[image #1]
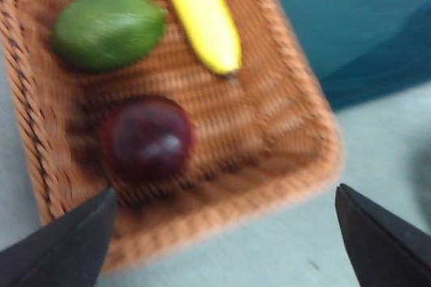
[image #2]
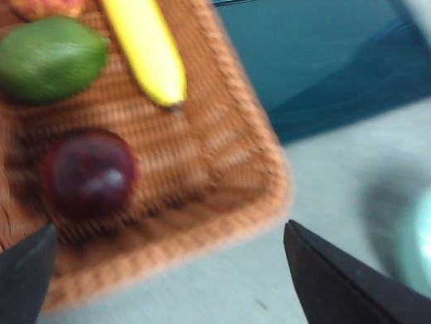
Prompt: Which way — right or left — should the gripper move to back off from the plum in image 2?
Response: right

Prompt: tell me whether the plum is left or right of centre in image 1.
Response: left

